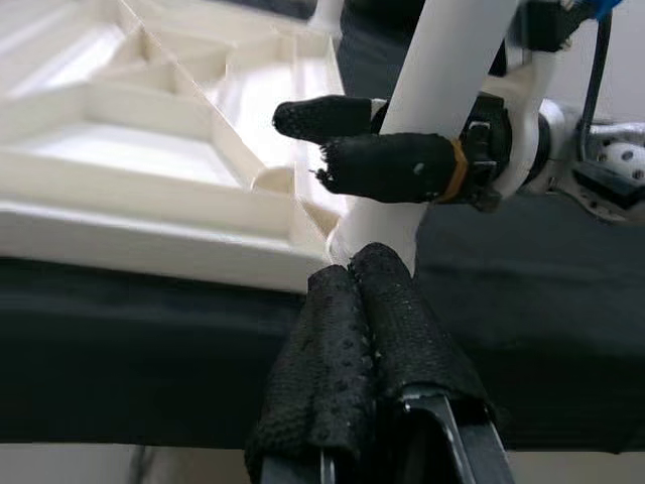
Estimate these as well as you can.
true distance pixel [276, 182] to pixel [135, 256]:
9cm
pixel [561, 49] / pixel [351, 356] distance:
18cm
nearer to lens (pixel [306, 221] / pixel [256, 125]):
Pixel [306, 221]
deeper object, pixel [561, 49] vs pixel [276, 182]:
Pixel [276, 182]
pixel [135, 256] depth estimate:
19cm
extra depth of pixel [209, 339] over pixel [351, 356]:
14cm
